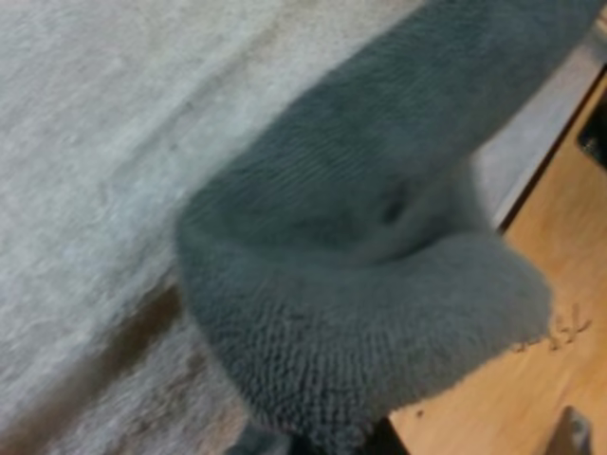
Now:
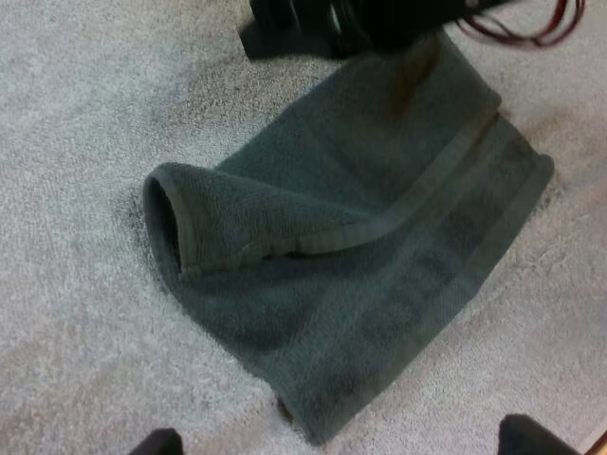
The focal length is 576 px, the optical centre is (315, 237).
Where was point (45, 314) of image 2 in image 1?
out of view
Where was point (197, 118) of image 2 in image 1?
out of view
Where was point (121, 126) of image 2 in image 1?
out of view
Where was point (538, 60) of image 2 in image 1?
out of view
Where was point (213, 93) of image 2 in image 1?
out of view
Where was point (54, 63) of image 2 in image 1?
out of view
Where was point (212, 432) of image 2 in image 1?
[11, 417]
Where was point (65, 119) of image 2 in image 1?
out of view
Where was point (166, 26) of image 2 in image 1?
out of view
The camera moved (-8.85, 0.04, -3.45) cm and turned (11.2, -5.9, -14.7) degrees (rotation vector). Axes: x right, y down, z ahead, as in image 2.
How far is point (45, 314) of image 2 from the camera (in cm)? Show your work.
Same point in image 1: out of view, so can't triangulate
Depth by eye ≈ 31.2 cm
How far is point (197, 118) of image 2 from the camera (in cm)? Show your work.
Same point in image 1: out of view, so can't triangulate
Depth by eye ≈ 37.9 cm
